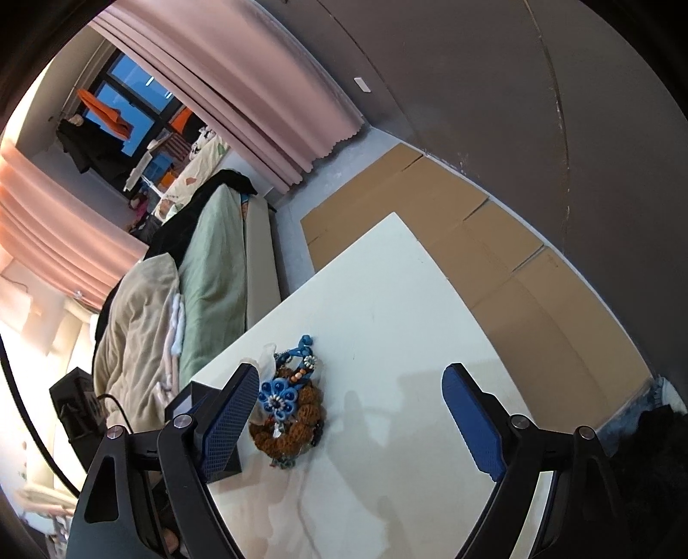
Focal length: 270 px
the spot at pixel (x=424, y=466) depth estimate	6 inches
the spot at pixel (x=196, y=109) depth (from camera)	39 inches
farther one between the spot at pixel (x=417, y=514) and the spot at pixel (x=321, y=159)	the spot at pixel (x=321, y=159)
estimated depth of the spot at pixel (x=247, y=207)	48 inches
